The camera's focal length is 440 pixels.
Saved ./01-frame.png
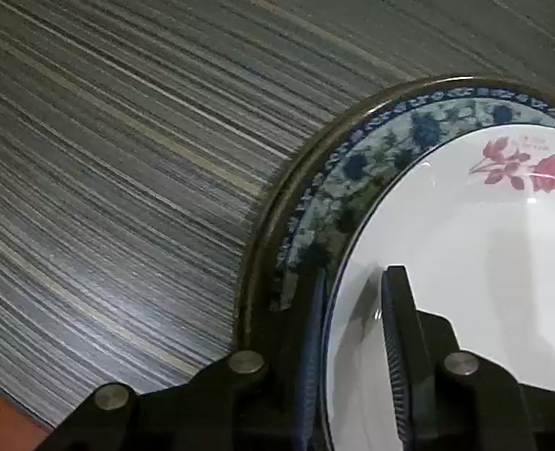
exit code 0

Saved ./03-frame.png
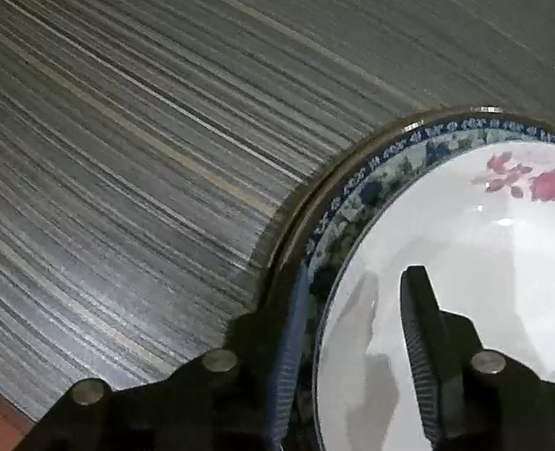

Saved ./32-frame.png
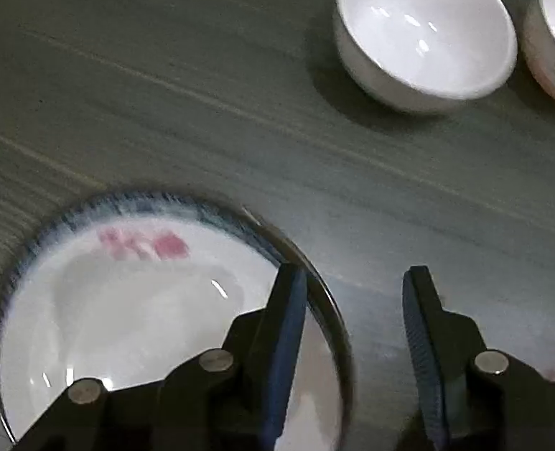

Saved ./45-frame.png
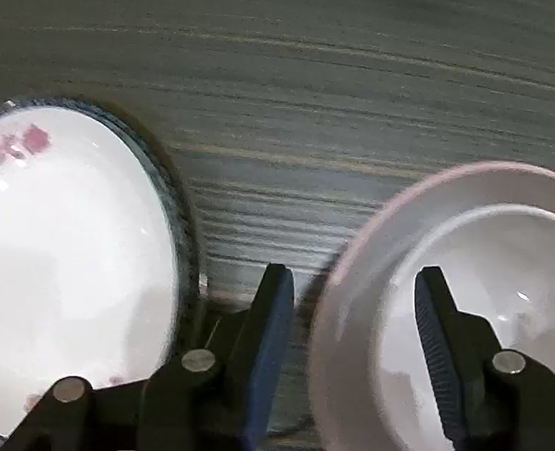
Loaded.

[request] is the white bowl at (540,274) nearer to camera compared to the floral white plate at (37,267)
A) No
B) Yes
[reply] B)
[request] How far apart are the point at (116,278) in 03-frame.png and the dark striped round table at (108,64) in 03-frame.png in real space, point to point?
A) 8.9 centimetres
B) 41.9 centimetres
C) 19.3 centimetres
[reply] A)
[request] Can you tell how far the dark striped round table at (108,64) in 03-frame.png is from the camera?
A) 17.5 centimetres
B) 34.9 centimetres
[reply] A)
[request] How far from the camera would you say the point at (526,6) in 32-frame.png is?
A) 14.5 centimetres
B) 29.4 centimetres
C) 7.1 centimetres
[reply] B)
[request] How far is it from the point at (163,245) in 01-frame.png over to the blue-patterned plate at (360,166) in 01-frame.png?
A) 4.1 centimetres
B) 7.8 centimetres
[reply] B)
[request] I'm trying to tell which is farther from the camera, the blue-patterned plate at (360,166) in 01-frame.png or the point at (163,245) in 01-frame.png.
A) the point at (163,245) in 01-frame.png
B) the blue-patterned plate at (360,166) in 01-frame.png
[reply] A)
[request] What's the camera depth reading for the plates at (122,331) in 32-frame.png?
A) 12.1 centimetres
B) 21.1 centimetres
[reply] B)
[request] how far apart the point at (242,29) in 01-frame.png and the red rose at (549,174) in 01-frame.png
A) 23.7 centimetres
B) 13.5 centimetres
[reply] B)
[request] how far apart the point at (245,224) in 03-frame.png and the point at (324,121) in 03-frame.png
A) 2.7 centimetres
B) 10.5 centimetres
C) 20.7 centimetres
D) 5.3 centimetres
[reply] D)
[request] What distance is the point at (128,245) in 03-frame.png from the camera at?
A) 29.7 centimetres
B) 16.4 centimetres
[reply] B)
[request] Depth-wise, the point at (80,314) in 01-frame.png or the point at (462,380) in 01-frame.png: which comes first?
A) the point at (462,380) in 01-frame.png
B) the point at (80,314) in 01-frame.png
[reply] A)
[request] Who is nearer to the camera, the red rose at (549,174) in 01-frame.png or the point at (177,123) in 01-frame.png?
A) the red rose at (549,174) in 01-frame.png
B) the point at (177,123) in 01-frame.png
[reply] A)
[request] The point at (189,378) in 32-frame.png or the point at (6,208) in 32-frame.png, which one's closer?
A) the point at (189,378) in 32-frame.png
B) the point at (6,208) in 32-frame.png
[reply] A)
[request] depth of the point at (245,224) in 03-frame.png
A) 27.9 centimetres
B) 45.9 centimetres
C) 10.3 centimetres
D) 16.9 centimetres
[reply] D)
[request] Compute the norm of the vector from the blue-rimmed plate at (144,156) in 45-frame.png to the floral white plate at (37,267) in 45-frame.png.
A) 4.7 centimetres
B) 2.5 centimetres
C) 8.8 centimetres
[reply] C)
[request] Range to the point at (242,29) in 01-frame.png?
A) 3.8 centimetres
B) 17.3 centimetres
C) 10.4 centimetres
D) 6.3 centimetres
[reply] B)
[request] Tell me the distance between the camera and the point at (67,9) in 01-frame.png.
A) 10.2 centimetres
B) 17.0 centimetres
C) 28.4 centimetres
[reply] B)
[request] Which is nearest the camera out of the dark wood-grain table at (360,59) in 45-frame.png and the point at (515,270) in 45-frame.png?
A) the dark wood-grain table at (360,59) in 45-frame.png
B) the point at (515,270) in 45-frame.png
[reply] B)
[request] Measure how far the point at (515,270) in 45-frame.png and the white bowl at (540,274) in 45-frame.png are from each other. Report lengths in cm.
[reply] 1.1 centimetres.
